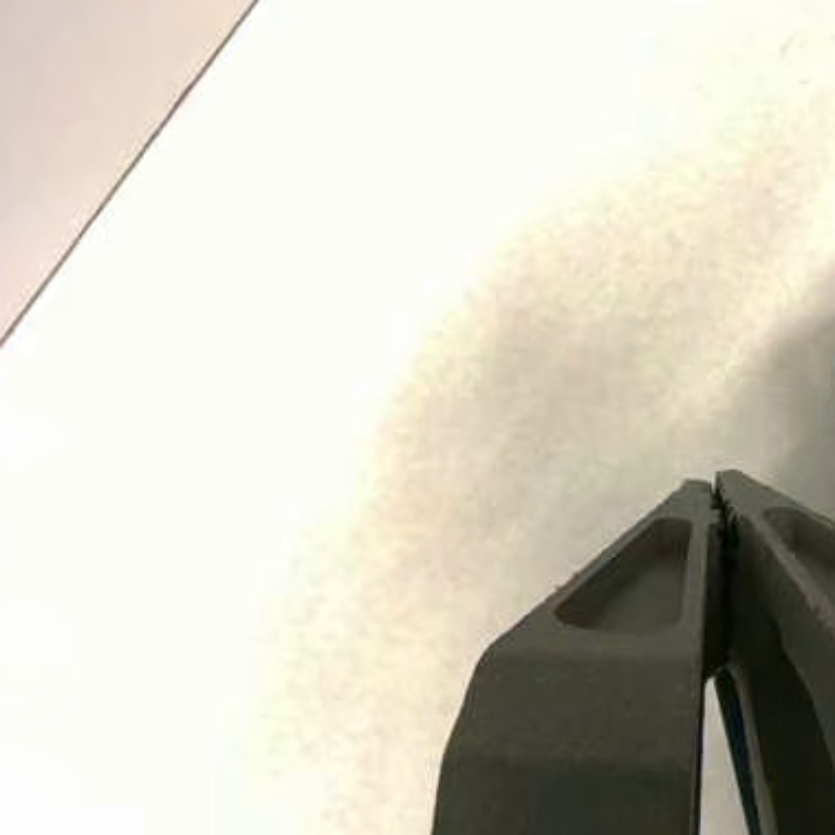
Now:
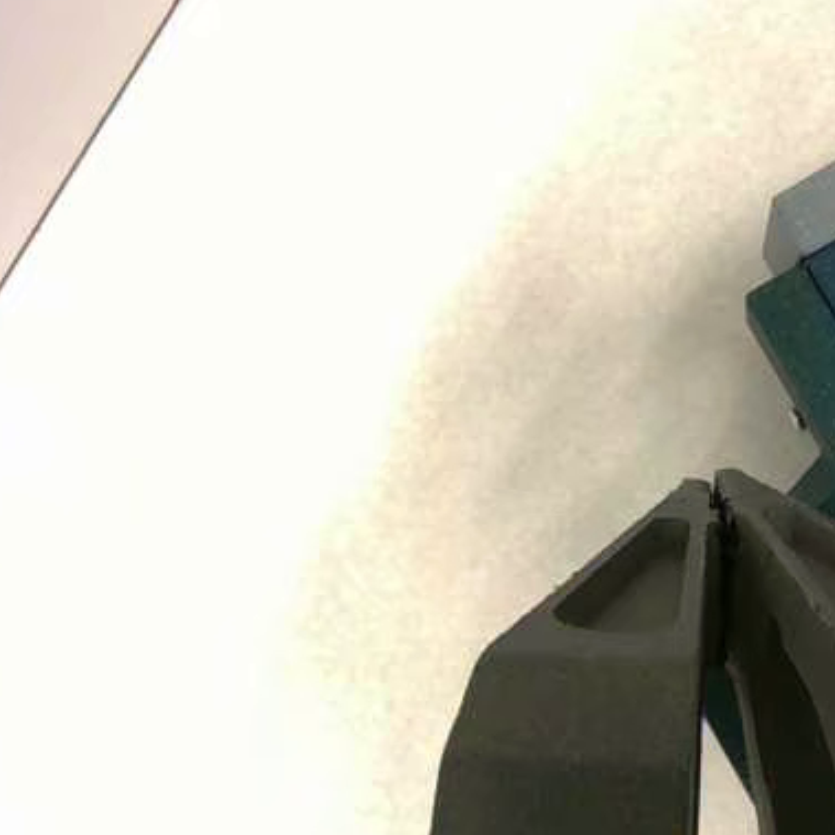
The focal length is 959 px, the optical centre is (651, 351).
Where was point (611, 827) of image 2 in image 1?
on the gripper
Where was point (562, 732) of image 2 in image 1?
on the gripper
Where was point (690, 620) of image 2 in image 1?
on the gripper
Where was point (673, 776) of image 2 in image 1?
on the gripper
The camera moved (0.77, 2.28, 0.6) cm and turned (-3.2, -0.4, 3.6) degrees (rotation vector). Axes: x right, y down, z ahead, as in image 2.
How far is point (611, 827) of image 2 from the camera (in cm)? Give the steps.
Same point in image 1: it moves with the camera, so can't triangulate
Estimated depth ≈ 6.8 cm
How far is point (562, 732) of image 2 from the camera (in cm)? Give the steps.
Same point in image 1: it moves with the camera, so can't triangulate
Estimated depth ≈ 7.2 cm
